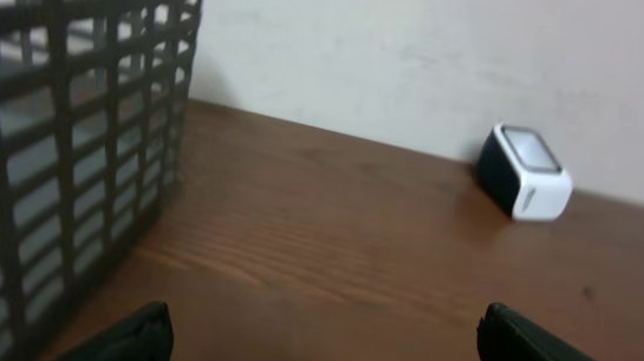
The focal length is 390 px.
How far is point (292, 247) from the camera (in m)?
0.37
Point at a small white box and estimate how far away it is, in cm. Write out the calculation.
Location: (521, 175)
Edge pixels: (488, 137), (559, 214)
Size in the image = √((559 − 488)² + (214 − 137)²) = 105 px
Actual size ≈ 13.7 cm
Depth = focal length × actual size / size in the image = 390 × 13.7 / 105 = 50.9 cm
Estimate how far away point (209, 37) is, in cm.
55.9
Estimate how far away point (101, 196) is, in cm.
22.6
